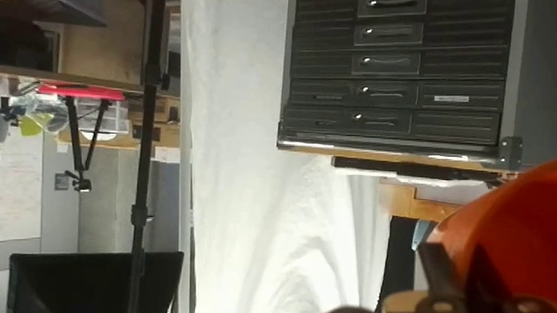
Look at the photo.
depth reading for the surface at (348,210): 8.7 feet.
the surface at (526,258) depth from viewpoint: 0.7 feet.
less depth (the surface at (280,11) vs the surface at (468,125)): The surface at (468,125).
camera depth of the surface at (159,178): 10.7 feet.
